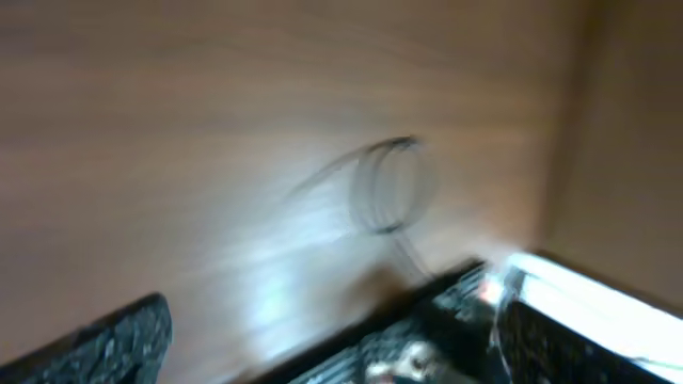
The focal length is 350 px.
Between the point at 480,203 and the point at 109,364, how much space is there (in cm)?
59.4

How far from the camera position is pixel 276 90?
0.28 meters

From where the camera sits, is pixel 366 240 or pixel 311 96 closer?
pixel 311 96

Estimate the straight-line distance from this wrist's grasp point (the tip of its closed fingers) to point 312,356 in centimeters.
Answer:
35.4

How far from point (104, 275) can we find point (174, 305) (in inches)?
2.38

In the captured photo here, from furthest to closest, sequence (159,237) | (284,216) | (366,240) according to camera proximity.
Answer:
(366,240) → (284,216) → (159,237)

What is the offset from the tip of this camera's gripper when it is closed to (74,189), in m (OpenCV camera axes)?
(-0.164, -0.036, 0.116)

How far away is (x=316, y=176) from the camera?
1.100ft

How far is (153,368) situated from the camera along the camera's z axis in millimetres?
86

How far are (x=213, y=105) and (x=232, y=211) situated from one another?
0.09 m

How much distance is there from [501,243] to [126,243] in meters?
0.67

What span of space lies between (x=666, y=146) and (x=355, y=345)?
754 mm

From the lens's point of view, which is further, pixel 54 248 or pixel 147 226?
pixel 147 226

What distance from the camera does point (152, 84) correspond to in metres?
0.22

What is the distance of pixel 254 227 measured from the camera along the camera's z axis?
306 millimetres

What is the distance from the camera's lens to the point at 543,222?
862 mm

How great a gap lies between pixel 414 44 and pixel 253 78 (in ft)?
0.63

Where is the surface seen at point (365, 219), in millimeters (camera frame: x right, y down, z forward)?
(27, 30, 402)

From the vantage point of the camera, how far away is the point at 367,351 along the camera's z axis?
44.7cm

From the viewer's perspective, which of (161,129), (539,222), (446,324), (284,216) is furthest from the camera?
(539,222)

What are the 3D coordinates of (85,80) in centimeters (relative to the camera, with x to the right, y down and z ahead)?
(-14.9, -6.5, 20.0)

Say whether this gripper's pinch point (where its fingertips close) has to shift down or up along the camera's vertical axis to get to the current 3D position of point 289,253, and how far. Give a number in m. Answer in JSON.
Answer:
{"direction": "down", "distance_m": 0.026}

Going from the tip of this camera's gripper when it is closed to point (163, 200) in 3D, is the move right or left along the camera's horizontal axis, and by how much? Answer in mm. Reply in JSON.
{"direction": "left", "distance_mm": 127}

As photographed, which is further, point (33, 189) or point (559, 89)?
point (559, 89)

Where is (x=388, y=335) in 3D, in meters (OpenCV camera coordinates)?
(0.063, 0.192, 0.464)

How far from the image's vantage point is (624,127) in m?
0.75

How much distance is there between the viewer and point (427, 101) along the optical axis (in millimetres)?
412
